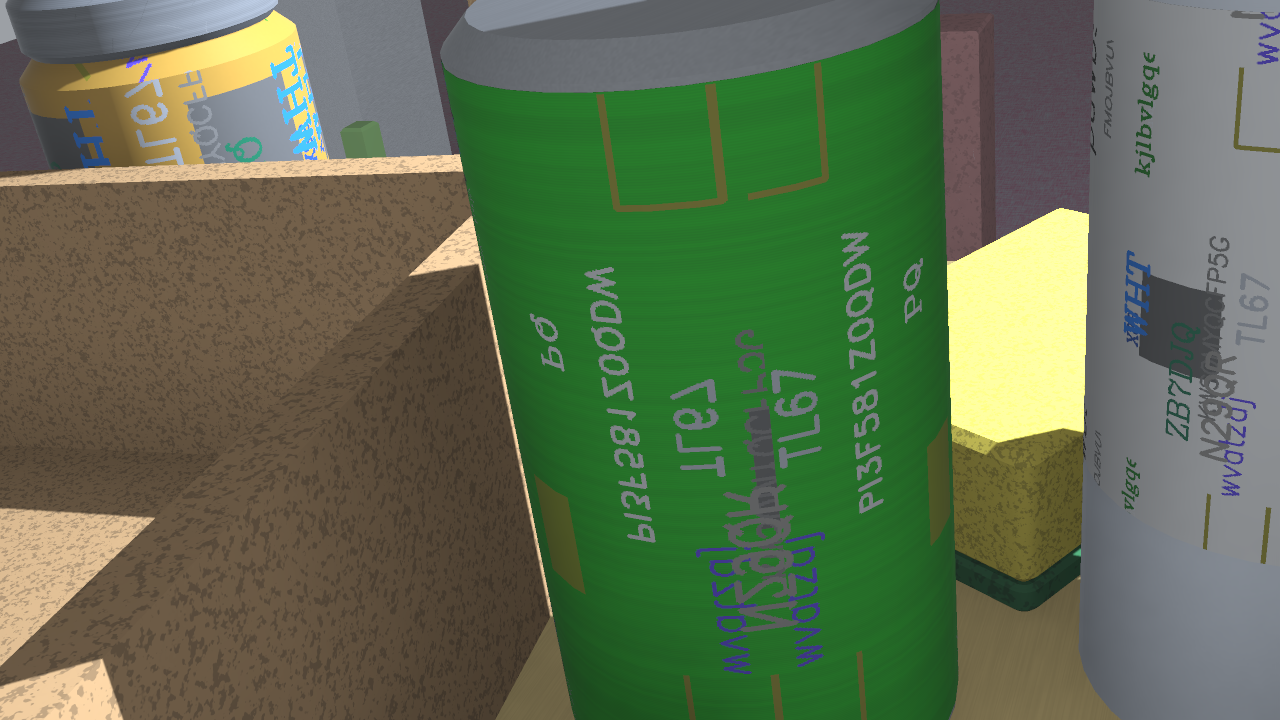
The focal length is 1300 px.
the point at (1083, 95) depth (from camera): 2834mm.
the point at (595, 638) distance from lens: 192mm.
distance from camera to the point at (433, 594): 206mm.
